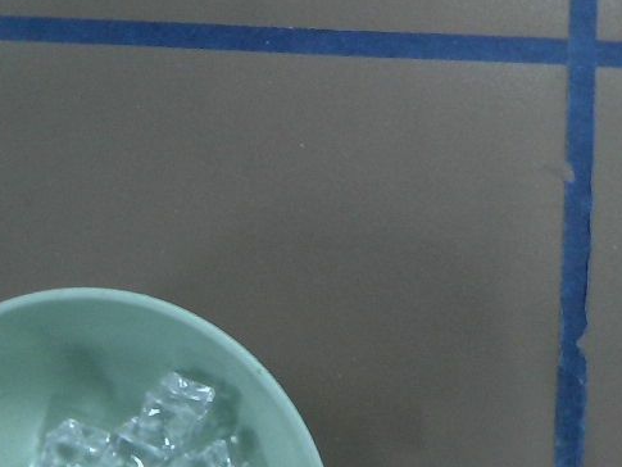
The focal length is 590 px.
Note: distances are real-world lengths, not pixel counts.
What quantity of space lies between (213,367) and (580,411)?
123 millimetres

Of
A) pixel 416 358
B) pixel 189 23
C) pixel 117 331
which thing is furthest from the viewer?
pixel 189 23

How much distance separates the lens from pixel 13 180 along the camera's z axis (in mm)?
223

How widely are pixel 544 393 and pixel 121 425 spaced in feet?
0.471

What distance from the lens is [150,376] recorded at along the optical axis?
0.198m

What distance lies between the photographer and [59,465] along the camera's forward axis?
19.7 cm

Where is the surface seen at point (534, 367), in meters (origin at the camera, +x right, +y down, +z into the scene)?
(0.076, 0.046, 0.200)

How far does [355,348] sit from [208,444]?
0.059 meters

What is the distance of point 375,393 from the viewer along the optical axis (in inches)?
8.02

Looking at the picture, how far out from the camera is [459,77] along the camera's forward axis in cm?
21.4

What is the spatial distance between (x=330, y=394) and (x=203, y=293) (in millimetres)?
57

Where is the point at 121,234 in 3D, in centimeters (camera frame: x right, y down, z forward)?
(-6.9, 0.0, 21.8)

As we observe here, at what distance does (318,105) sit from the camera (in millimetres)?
217

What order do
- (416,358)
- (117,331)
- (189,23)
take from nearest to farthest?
(117,331)
(416,358)
(189,23)

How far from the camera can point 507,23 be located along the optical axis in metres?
0.215

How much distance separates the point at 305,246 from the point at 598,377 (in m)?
0.109

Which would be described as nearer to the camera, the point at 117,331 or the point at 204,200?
the point at 117,331

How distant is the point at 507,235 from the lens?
0.206 meters

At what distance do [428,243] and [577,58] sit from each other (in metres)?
0.085

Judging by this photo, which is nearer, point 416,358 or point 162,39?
point 416,358

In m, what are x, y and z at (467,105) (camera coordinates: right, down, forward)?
(0.056, -0.046, 0.213)

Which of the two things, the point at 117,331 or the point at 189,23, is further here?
the point at 189,23

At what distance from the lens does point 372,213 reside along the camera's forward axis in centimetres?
21.1
